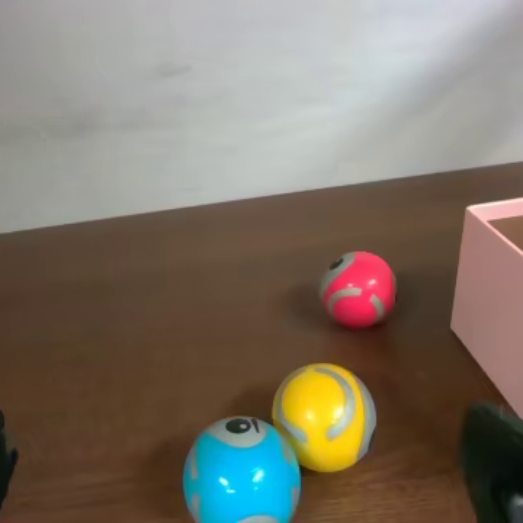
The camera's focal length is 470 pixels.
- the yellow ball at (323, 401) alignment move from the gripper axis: 4.4 cm right and 10.3 cm down
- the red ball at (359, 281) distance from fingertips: 26.9 cm
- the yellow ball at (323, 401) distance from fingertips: 16.5 cm
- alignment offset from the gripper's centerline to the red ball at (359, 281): 8.8 cm right and 9.4 cm down
